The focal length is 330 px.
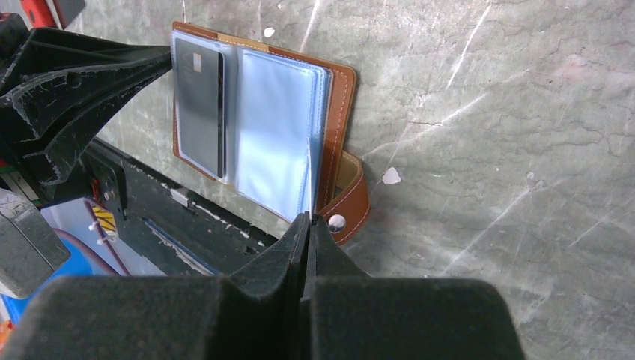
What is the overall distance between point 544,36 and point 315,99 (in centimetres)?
9.8

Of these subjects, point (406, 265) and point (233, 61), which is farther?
point (233, 61)

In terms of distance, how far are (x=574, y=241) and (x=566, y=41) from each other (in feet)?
0.24

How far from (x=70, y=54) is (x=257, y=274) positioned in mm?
205

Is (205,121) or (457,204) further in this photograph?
(205,121)

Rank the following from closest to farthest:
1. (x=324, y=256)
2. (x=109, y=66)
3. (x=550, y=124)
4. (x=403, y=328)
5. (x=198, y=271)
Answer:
1. (x=403, y=328)
2. (x=324, y=256)
3. (x=550, y=124)
4. (x=109, y=66)
5. (x=198, y=271)

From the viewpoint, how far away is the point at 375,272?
7.26 inches

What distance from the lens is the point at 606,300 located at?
12.0cm

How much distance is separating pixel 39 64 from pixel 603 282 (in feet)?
0.97

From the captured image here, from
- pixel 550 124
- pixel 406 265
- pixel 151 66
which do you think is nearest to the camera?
pixel 550 124

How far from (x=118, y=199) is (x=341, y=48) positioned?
350 millimetres

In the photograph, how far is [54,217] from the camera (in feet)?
1.98

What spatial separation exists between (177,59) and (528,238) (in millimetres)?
232

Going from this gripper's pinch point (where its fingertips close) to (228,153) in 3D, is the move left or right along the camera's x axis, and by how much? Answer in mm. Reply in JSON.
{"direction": "left", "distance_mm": 60}

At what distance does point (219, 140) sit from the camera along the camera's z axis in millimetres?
220

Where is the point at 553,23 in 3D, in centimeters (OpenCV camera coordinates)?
(7.7, -5.2, 10.7)

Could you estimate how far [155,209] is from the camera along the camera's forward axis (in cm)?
34.6

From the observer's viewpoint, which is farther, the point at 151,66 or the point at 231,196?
the point at 231,196

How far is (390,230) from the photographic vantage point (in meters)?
0.17

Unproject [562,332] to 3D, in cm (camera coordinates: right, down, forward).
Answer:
(9.8, 6.3, 13.2)

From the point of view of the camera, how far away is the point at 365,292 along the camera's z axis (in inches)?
1.26

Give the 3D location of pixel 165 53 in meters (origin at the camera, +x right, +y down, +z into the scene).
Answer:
(-0.110, -0.087, 0.224)

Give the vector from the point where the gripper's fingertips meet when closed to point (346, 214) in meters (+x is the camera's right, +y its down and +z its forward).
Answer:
(0.017, -0.002, 0.008)

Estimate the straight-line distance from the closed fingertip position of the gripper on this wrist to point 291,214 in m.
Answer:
0.06

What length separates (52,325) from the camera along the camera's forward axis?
0.03m

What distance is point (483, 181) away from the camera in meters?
0.14

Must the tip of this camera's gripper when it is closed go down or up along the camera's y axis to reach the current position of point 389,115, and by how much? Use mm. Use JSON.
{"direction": "up", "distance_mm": 48}
